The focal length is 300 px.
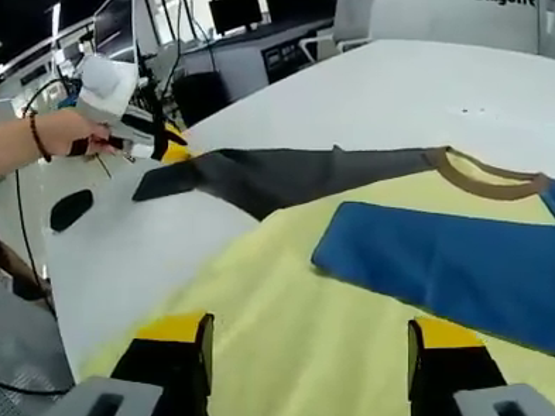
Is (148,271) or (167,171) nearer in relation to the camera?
(148,271)

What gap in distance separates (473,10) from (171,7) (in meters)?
5.233

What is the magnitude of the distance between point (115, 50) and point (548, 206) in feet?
2.750

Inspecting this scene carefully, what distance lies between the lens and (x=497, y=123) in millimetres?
330

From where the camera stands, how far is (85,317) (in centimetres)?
25.3

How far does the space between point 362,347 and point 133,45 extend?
640 mm

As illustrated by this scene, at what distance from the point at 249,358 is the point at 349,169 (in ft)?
0.728

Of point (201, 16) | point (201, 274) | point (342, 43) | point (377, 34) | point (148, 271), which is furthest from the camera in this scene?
point (201, 16)

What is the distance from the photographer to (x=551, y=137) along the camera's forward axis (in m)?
0.272

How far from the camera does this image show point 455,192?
0.827ft

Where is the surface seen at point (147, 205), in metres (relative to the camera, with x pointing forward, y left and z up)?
(0.394, 0.184, 0.001)

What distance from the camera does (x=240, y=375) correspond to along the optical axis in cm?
18.0

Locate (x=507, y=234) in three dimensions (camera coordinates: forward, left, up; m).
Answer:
(0.195, -0.191, -0.027)

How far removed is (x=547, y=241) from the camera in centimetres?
17.2

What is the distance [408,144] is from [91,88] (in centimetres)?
38.9

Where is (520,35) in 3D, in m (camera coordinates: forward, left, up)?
(1.463, -1.900, 1.334)

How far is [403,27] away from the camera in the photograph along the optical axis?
7.044 feet

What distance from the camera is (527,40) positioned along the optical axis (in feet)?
4.707

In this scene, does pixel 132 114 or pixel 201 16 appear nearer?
pixel 132 114

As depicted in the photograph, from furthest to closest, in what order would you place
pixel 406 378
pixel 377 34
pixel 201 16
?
pixel 201 16, pixel 377 34, pixel 406 378

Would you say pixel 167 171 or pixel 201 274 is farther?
pixel 167 171

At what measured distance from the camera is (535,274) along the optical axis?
0.158 metres

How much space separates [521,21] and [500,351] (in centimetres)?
263.7
